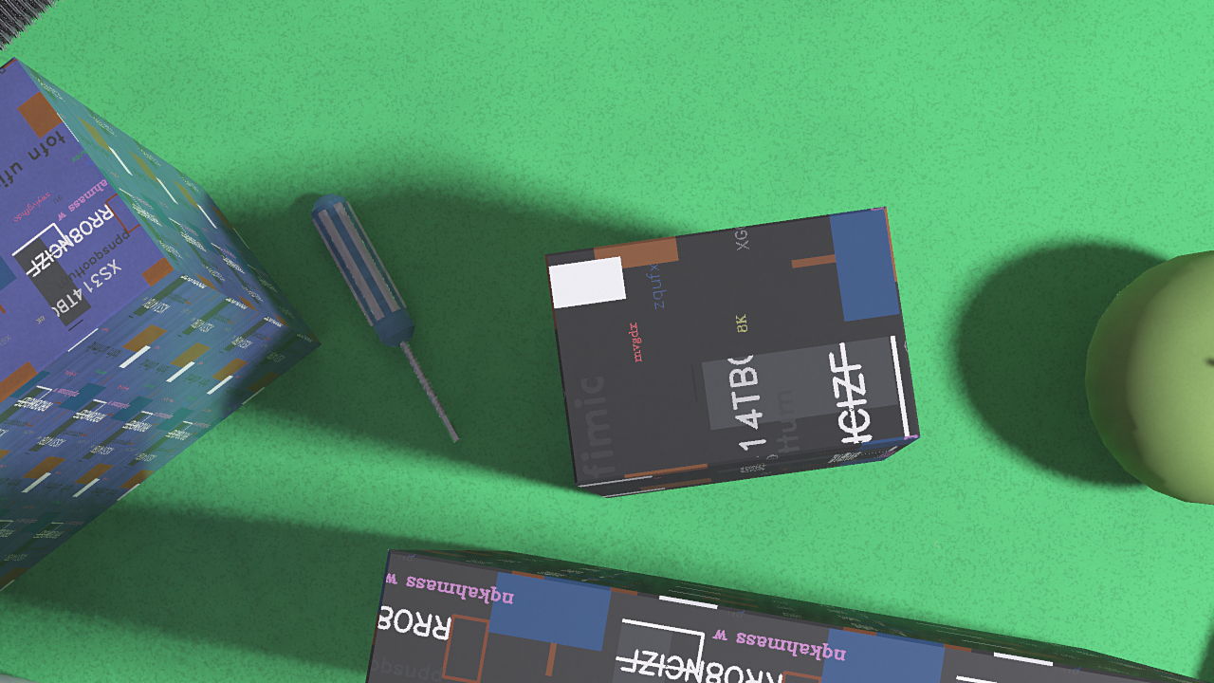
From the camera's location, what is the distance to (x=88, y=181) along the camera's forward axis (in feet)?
1.980

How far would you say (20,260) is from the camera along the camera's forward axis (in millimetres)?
603

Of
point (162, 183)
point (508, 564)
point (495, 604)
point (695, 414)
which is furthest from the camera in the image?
point (162, 183)

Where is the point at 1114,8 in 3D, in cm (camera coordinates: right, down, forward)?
(17.5, -11.5, 81.3)

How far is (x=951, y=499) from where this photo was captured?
2.628ft

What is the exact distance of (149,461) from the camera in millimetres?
793

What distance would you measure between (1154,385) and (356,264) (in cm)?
26.9

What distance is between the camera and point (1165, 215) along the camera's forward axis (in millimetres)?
806

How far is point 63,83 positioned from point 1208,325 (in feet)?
1.314

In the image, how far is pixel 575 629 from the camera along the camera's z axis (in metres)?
0.523

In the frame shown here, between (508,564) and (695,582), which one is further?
(695,582)

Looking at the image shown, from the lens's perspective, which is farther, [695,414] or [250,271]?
[250,271]

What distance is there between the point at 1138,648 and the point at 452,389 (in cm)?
24.9

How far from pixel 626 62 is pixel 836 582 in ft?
0.636

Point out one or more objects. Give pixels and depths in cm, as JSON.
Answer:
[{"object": "box", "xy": [732, 354], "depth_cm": 64.6}]

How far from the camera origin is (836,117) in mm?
815

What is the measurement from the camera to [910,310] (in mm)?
808

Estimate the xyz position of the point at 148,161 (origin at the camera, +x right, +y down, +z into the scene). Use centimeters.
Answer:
(-14.1, -5.5, 72.2)
